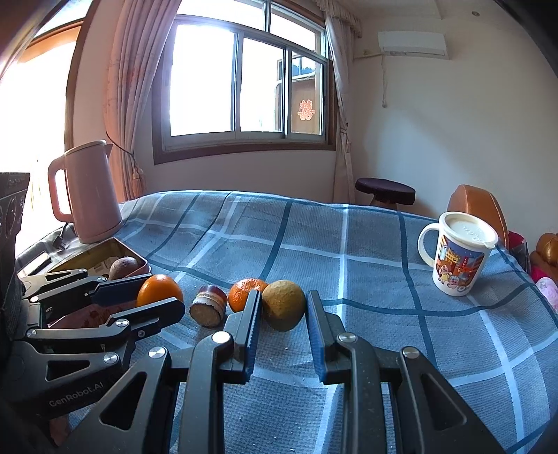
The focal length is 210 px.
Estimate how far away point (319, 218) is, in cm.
35.9
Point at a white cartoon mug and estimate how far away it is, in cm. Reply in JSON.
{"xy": [454, 226], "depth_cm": 22.5}
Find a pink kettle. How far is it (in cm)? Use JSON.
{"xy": [101, 221], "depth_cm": 36.0}
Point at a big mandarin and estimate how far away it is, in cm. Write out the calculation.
Pixel: (239, 292)
Opposite edges: (229, 305), (257, 278)
Span in the image = √((257 − 229)² + (305 − 278)²) = 39 px
Real span ≈ 3.9 cm
Depth = focal length × real span / span in the image = 210 × 3.9 / 39 = 21.0 cm
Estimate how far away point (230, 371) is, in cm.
6.4
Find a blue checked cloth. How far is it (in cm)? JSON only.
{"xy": [202, 227], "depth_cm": 36.9}
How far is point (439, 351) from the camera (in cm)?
15.3
